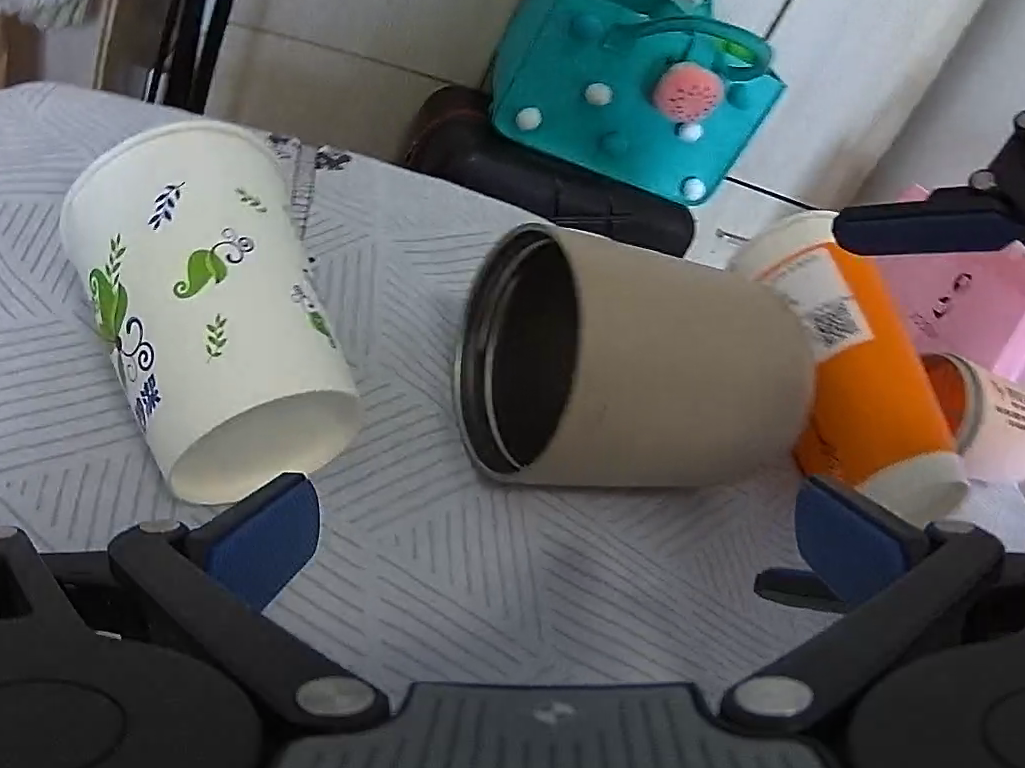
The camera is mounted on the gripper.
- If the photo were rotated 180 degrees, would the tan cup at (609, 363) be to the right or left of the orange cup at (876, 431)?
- Right.
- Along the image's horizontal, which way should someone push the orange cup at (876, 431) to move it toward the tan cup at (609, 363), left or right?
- Left.
